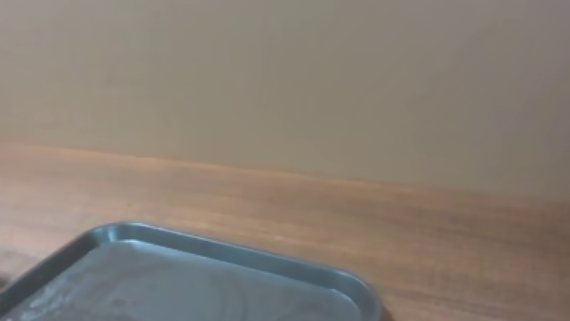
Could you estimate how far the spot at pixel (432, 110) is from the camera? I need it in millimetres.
580

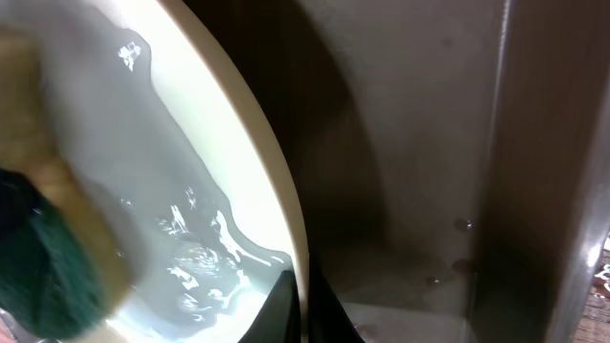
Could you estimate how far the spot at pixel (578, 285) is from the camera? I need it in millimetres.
69

